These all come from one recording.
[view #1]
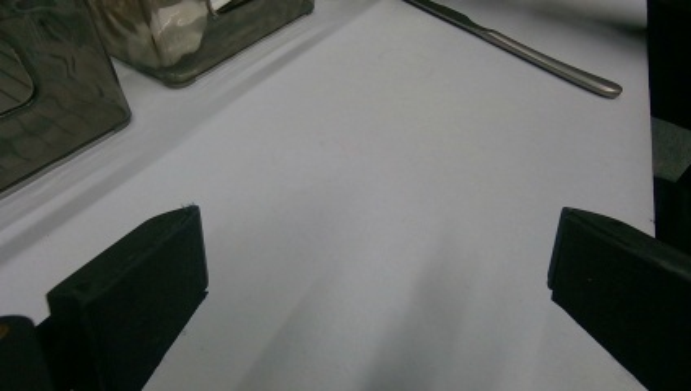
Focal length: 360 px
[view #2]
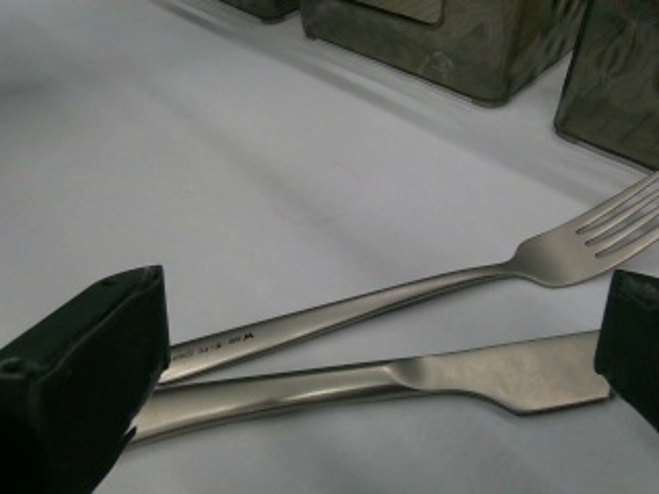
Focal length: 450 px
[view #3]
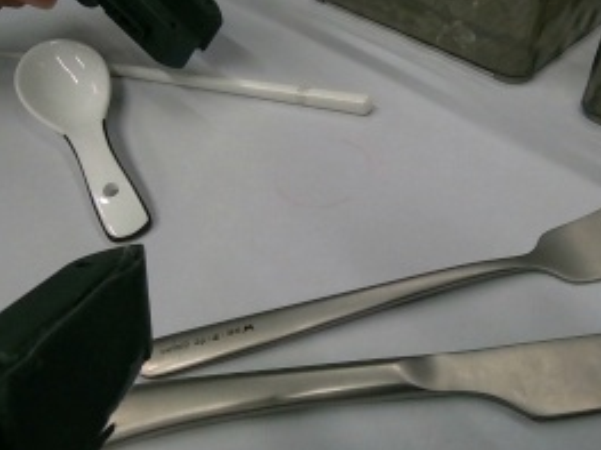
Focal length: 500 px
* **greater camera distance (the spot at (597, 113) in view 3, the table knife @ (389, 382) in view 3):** the spot at (597, 113) in view 3
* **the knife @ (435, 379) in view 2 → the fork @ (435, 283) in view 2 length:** 1.4 in
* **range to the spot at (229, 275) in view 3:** 6.9 in
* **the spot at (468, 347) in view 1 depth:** 5.3 in
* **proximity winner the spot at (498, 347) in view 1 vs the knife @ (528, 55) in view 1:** the spot at (498, 347) in view 1
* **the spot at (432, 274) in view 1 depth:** 6.0 in
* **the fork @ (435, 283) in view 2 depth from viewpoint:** 6.1 in
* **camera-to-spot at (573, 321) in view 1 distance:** 5.8 in
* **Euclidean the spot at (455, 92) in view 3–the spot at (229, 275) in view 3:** 5.1 in
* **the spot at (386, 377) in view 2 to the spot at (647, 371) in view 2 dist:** 2.8 in
